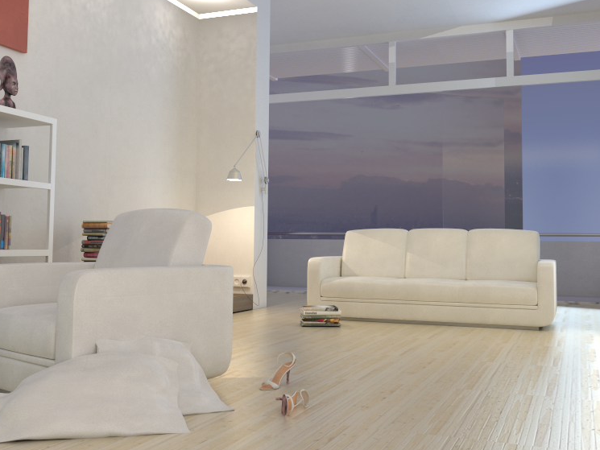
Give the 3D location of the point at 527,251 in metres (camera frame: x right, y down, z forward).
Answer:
(2.07, 0.24, 6.56)

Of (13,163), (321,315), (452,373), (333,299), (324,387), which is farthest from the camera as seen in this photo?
(333,299)

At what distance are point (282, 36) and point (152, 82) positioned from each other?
132 inches

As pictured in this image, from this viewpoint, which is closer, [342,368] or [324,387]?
[324,387]

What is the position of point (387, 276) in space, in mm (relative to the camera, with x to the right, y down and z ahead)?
(849, 498, 6962)

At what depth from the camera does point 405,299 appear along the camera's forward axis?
20.8ft

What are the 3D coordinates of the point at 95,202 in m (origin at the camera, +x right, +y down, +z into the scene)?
(-1.78, -0.20, 6.16)

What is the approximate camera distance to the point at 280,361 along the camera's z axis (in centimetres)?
420

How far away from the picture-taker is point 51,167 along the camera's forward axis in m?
4.97

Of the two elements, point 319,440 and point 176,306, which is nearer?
point 319,440

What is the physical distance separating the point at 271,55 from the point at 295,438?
866 cm

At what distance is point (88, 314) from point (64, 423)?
0.46 m

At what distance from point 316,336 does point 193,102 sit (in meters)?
3.43

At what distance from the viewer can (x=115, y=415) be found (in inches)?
101

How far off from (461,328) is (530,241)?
115cm

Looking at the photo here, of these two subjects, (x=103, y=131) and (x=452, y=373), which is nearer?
(x=452, y=373)

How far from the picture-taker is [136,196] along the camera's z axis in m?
6.74

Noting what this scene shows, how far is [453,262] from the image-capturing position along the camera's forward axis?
6765 millimetres

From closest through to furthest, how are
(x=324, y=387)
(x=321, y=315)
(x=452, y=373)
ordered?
(x=324, y=387) < (x=452, y=373) < (x=321, y=315)

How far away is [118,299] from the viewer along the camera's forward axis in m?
2.92

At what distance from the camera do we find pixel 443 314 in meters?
6.22

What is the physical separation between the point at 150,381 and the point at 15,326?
2.41ft

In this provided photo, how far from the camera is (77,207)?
5.94 m
